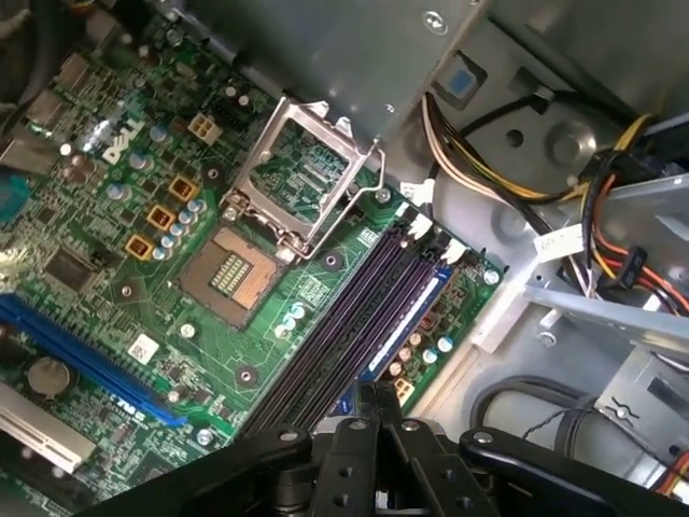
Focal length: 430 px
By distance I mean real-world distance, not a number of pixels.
Operator: Distance of point 255,52 relative to point 532,220?
Robot: 6.4 inches.
Operator: Checking: how far is point 361,374 from my camera right now?
Robot: 8.4 inches.
Operator: Say which is nearer to the lens: point 55,46 or point 532,220.
Robot: Point 55,46.
Operator: the depth at point 565,431?
Robot: 8.6 inches.
Operator: Is point 17,108 or is point 419,271 the farther one from the camera?
Robot: Point 419,271.
Operator: Estimate depth: point 255,52.
Robot: 7.9 inches.
